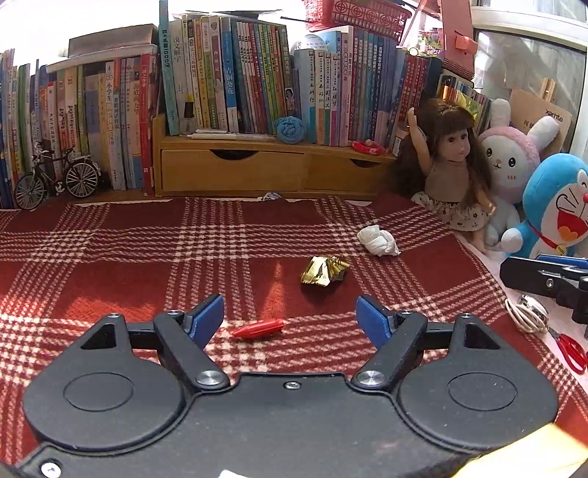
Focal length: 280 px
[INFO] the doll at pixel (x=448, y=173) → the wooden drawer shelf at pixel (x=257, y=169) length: 334 millimeters
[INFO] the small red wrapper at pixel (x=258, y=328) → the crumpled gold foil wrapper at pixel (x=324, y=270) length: 94 millimeters
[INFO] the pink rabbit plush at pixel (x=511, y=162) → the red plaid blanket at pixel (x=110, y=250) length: 651 millimeters
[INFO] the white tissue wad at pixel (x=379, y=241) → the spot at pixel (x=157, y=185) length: 350 millimeters
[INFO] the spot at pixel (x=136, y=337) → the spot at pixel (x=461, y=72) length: 673 millimeters
